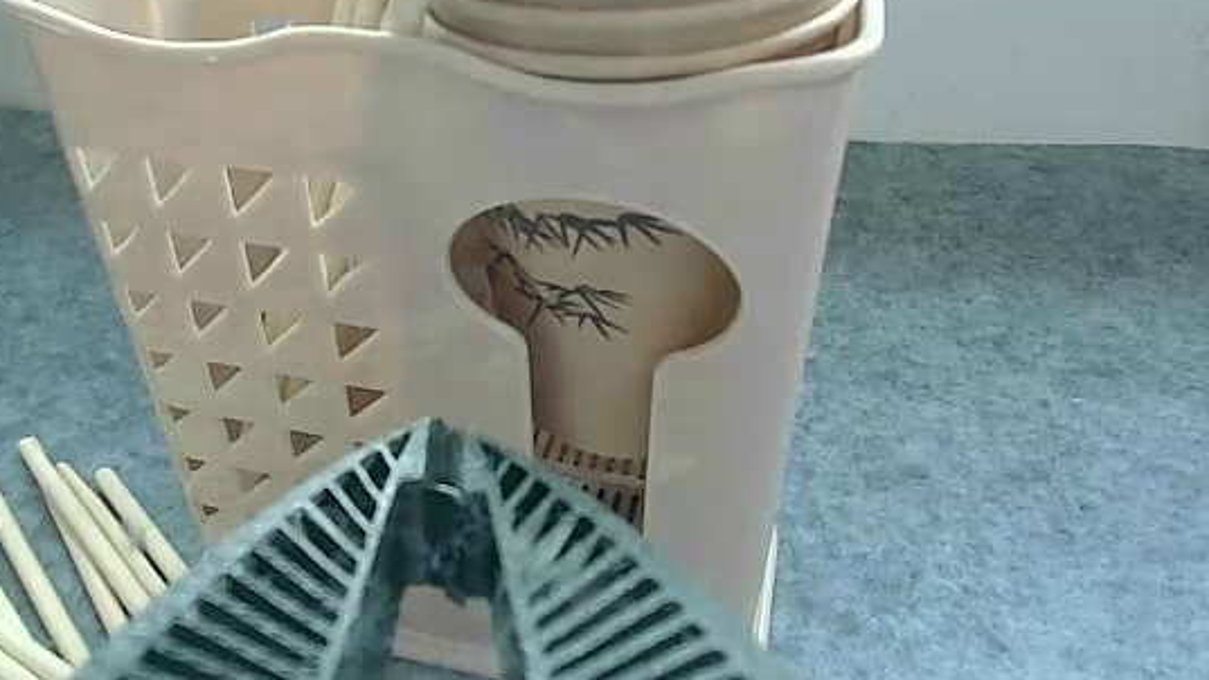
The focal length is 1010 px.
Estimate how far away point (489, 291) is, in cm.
18.4
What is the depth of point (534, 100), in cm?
14.9
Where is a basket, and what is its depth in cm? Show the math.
Location: (289, 280)
Endpoints: (89, 223), (816, 278)
Apparent span = sqrt((816 - 89)^2 + (278 - 223)^2) = 729 px
True span: about 13.5 cm
Distance = focal length * true span / apparent span = 1010 * 13.5 / 729 = 18.7 cm
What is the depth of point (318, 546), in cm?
11.0
